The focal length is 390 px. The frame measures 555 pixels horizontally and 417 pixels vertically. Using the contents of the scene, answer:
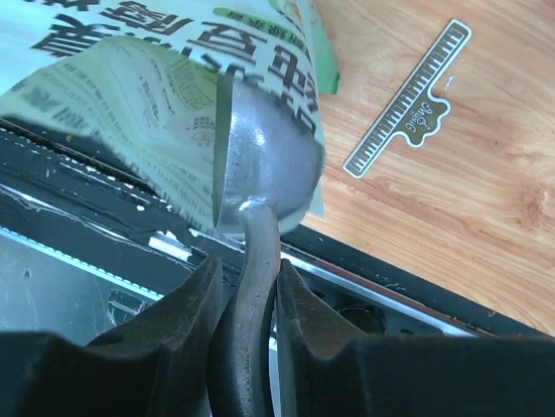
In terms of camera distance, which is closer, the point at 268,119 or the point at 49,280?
the point at 268,119

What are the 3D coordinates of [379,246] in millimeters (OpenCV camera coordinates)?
(105, 39, 408)

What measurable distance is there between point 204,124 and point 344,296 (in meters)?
0.308

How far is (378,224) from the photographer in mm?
399

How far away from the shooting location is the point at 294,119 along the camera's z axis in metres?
0.149

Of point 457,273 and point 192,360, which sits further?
point 457,273

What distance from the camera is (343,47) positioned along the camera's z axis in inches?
13.22

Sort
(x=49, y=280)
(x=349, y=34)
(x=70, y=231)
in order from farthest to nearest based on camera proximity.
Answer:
1. (x=49, y=280)
2. (x=70, y=231)
3. (x=349, y=34)

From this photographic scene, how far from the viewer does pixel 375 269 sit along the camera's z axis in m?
0.439

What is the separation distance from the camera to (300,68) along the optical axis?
162 mm

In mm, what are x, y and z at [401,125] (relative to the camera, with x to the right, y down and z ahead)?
(108, -73, 347)

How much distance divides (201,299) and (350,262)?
1.170ft

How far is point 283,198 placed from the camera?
150 mm

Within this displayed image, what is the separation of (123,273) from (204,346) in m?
0.383

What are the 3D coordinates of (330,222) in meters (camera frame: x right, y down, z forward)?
(0.054, 0.014, 0.402)

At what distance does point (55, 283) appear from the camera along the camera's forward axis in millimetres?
465

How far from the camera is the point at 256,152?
0.470 feet

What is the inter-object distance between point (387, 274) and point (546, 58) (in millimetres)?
247

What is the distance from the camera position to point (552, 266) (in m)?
0.401

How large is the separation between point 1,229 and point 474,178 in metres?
0.512

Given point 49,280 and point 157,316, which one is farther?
point 49,280

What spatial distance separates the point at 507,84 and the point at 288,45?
0.852 ft

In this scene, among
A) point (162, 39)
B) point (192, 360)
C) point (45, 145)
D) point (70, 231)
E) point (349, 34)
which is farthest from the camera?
point (70, 231)
